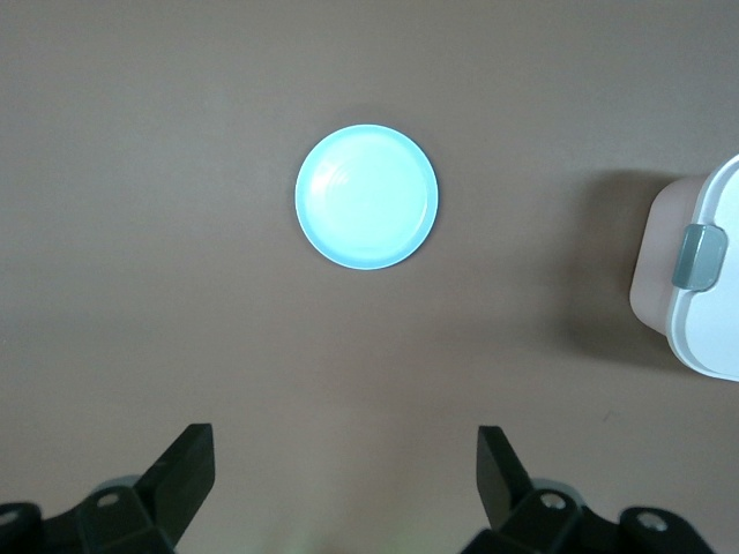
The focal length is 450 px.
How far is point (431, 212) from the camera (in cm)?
58.4
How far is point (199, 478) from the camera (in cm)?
14.0
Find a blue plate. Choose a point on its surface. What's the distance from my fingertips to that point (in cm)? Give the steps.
Where the fingertips would meet: at (345, 451), depth: about 16.4 cm
Blue plate: at (366, 196), depth: about 59.2 cm
Ahead = object depth - fingertip depth = 59.2 - 16.4 = 42.8 cm
Right of the fingertips: about 0.2 cm
Down from the fingertips: about -17.5 cm
Straight-line distance = sqrt(ahead^2 + right^2 + down^2) = sqrt(42.8^2 + 0.2^2 + (-17.5)^2) = 46.2 cm
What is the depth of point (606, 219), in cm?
58.6
